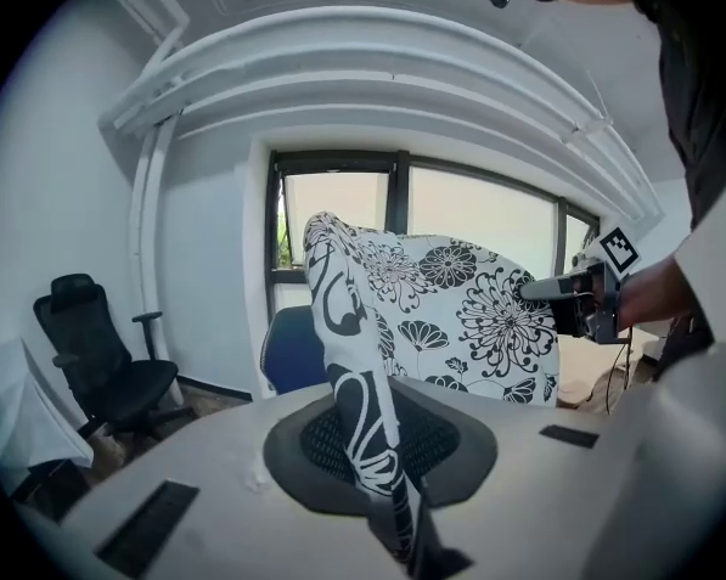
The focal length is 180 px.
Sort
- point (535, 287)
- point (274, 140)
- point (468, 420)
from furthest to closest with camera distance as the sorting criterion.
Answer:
point (274, 140), point (535, 287), point (468, 420)

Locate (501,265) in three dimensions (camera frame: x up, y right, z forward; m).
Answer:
(0.035, 0.202, 0.228)

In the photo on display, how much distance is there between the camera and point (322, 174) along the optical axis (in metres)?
1.009

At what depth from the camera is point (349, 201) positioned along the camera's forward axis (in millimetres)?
1065

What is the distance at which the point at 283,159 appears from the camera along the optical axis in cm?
91.9

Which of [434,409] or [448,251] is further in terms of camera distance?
[448,251]

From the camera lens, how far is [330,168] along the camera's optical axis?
976 millimetres

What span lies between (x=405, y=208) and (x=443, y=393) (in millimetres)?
1079

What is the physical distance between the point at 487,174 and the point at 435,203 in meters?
0.418

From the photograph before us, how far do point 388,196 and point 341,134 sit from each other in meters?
0.451

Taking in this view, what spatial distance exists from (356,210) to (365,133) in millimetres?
450

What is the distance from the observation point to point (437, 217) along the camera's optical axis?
1020mm

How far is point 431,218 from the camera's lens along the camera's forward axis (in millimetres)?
1024

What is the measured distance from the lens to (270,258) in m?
1.059

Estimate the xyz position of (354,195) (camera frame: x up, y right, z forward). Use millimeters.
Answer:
(585, -55, 1054)

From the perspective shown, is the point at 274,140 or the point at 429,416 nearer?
the point at 429,416

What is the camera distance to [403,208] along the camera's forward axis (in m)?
0.999

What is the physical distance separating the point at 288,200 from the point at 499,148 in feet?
4.050

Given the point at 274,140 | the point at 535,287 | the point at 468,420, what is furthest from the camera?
the point at 274,140

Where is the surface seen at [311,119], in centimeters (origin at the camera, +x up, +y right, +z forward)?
(91.2, -28.1, 75.4)

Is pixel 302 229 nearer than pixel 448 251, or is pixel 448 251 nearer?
pixel 448 251

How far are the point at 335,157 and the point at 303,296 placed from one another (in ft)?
2.873

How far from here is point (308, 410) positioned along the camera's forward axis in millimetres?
73
